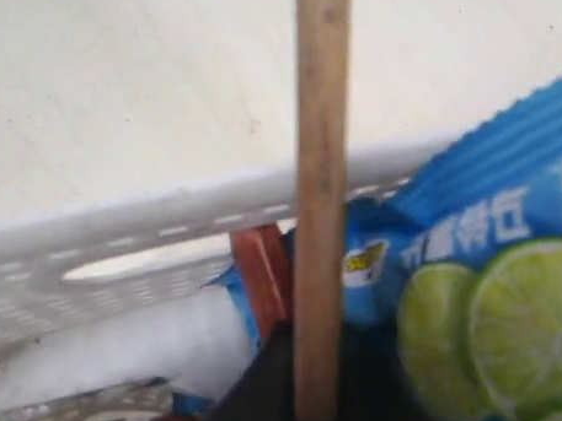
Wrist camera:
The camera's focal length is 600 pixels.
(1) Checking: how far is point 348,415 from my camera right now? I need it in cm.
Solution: 8.2 cm.
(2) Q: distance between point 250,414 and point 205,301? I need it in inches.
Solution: Best guess: 4.1 in.
